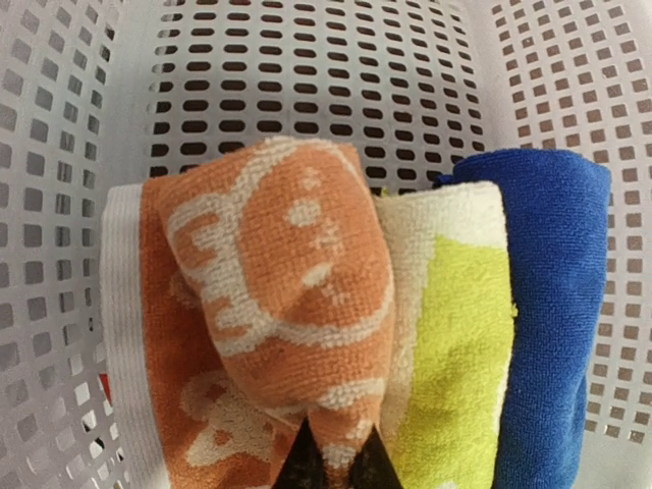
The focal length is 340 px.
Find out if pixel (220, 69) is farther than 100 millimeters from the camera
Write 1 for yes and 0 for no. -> 1
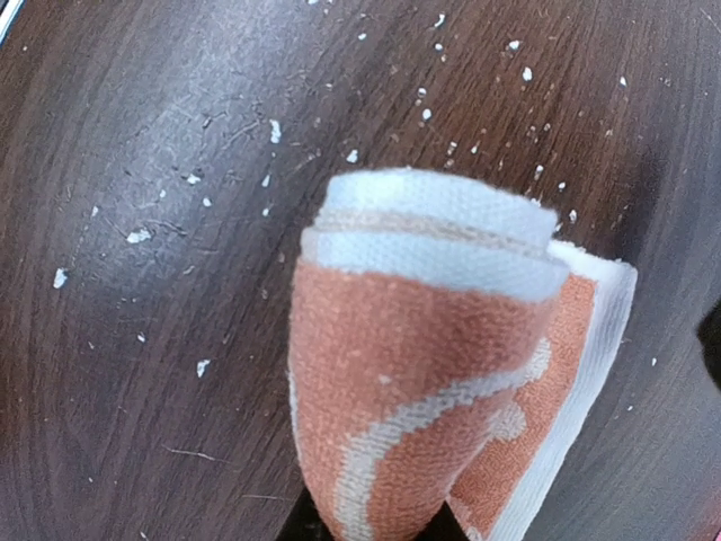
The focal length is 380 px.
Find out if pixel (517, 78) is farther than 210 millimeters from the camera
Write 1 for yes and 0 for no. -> 0
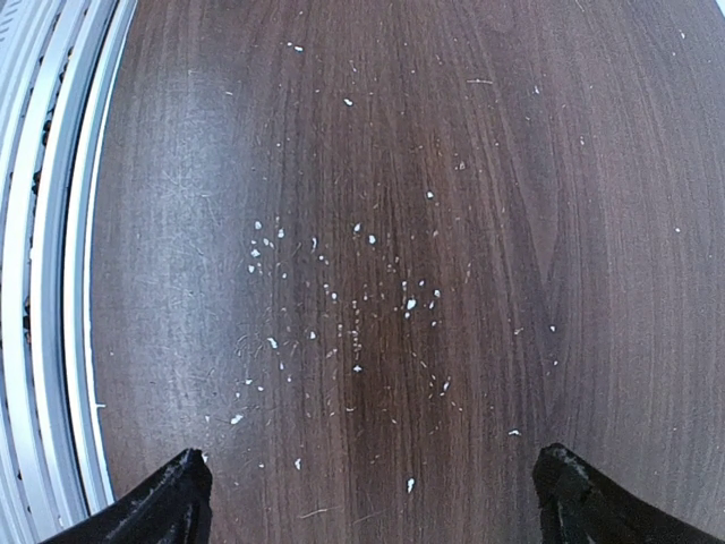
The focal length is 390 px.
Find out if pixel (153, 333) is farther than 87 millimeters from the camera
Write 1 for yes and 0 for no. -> 1
